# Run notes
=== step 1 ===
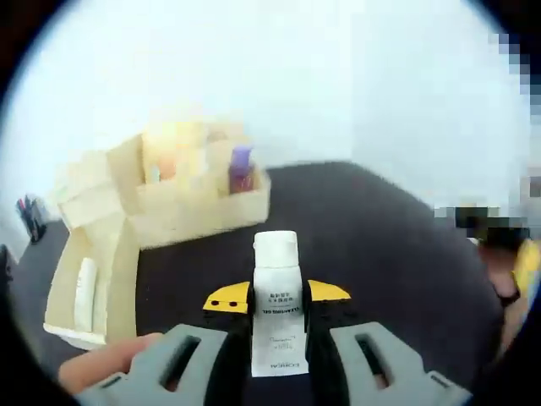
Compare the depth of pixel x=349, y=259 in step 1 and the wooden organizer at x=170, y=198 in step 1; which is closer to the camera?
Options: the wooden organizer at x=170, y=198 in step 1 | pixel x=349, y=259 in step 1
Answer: pixel x=349, y=259 in step 1
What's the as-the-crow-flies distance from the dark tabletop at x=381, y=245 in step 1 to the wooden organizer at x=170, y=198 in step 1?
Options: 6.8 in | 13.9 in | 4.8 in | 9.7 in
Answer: 13.9 in
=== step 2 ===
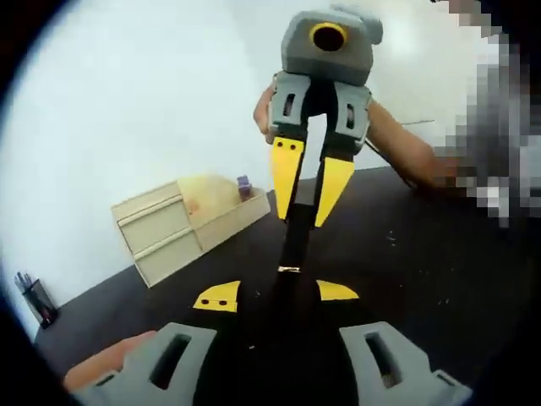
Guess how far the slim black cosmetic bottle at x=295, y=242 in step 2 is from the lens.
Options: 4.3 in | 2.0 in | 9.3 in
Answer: 4.3 in
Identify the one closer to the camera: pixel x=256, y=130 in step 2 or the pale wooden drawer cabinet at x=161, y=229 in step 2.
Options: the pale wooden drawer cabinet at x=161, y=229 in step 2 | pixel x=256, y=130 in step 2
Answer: the pale wooden drawer cabinet at x=161, y=229 in step 2
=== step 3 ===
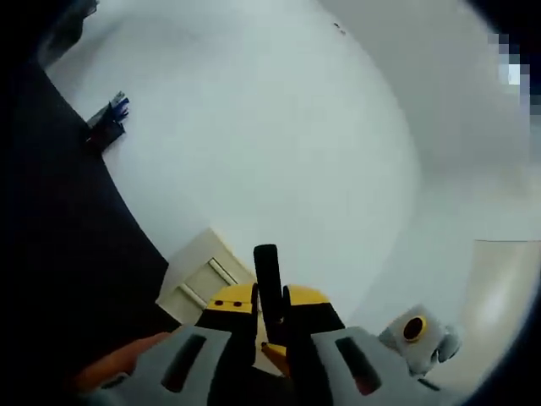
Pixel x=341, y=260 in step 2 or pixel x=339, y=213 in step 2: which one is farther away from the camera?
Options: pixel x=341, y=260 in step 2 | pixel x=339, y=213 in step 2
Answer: pixel x=339, y=213 in step 2
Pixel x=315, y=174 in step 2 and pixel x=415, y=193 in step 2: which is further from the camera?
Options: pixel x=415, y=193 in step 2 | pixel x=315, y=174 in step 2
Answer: pixel x=315, y=174 in step 2
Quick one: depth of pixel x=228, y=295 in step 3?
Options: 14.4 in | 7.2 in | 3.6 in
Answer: 3.6 in
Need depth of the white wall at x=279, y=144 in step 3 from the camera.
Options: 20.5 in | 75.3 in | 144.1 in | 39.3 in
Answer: 20.5 in
